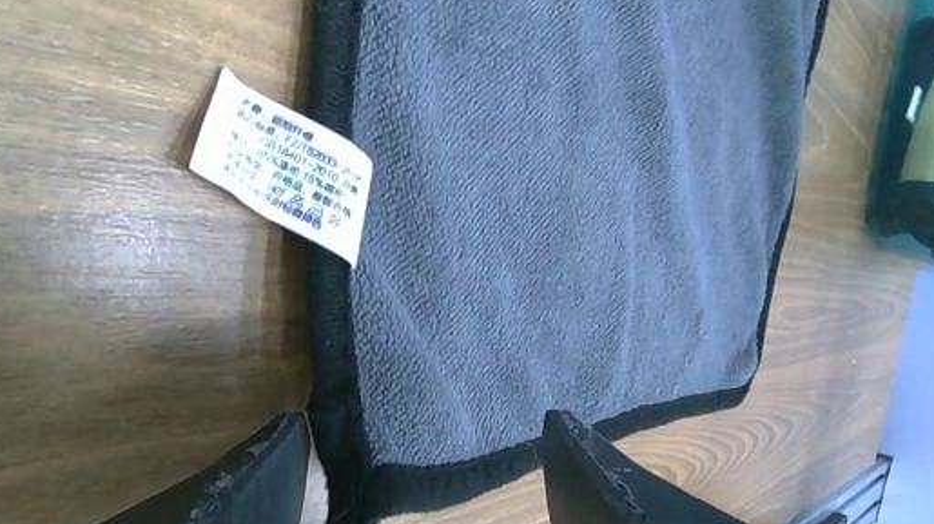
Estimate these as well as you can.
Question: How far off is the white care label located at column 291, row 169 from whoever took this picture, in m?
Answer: 0.135 m

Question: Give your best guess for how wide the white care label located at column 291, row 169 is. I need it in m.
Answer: 0.020 m

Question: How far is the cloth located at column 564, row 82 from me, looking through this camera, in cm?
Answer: 19.3 cm

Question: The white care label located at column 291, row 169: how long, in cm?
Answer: 3.6 cm

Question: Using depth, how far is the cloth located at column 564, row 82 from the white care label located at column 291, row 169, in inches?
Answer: 3.7 in

